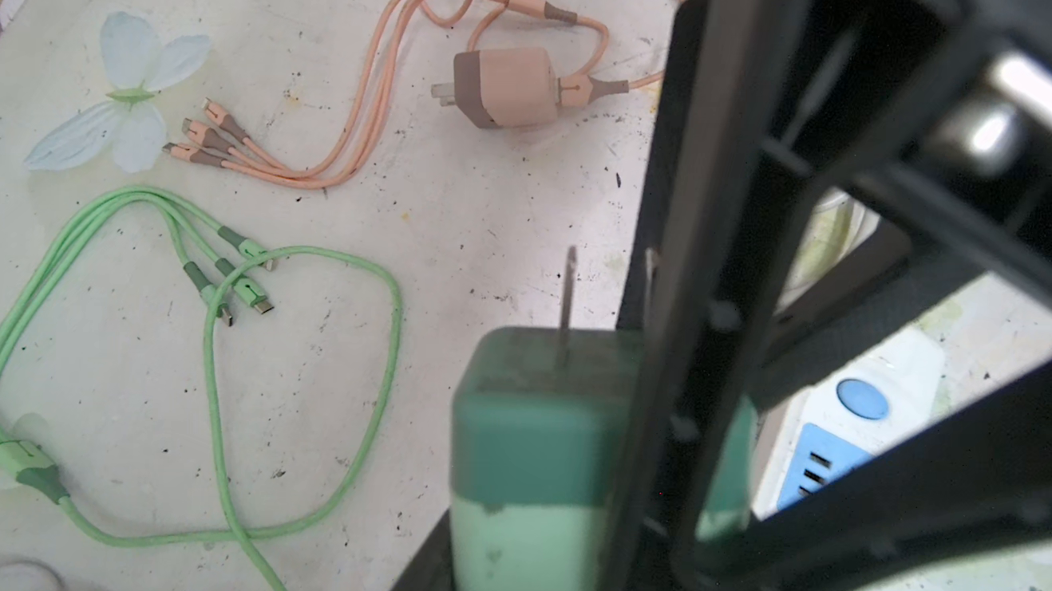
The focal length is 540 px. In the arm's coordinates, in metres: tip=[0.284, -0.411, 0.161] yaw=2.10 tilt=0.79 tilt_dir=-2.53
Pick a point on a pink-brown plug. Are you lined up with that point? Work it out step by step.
Pink-brown plug: at (511, 90)
Where the gripper would land, going straight down: (602, 537)
Offset right in the picture ≈ -0.054 m
Offset up in the picture ≈ 0.160 m
Picture right, in the arm's axes = (cos(yaw), sin(yaw)) = (cos(2.10), sin(2.10)) = (-0.505, 0.863)
Picture up, in the arm's axes = (-sin(yaw), cos(yaw)) = (-0.863, -0.505)
Move = offset right × picture right + offset up × picture up = -0.054 × (-0.505, 0.863) + 0.160 × (-0.863, -0.505) = (-0.111, -0.127) m
New position = tip + move = (0.284, -0.411) + (-0.111, -0.127) = (0.173, -0.538) m
Distance to move = √((-0.111)² + (-0.127)²) = 0.169 m
Lined up (within 0.02 m)? 0.169 ≥ 0.02, so no
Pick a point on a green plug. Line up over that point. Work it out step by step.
Green plug: at (540, 459)
Where the gripper would land, going straight down: (602, 537)
Offset right in the picture ≈ -0.006 m
Offset up in the picture ≈ 0.014 m
Picture right, in the arm's axes = (cos(yaw), sin(yaw)) = (cos(2.10), sin(2.10)) = (-0.505, 0.863)
Picture up, in the arm's axes = (-sin(yaw), cos(yaw)) = (-0.863, -0.505)
Move = offset right × picture right + offset up × picture up = -0.006 × (-0.505, 0.863) + 0.014 × (-0.863, -0.505) = (-0.009, -0.012) m
New position = tip + move = (0.284, -0.411) + (-0.009, -0.012) = (0.275, -0.423) m
Distance to move = √((-0.009)² + (-0.012)²) = 0.015 m
Lined up before moving (within 0.02 m)? 0.015 < 0.02, so yes
